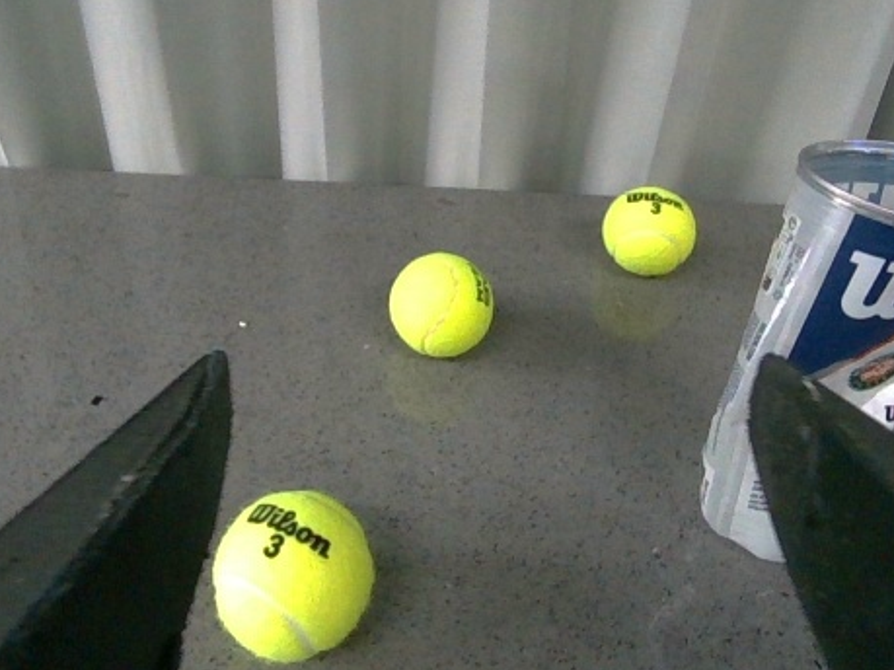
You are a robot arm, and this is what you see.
- the can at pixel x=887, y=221 L/R of the fingertips: Right.
- side offset from the gripper to the yellow-green ball at pixel x=293, y=565: Left: 5.6 cm.
- tool tip to the can along axis: 16.7 cm.
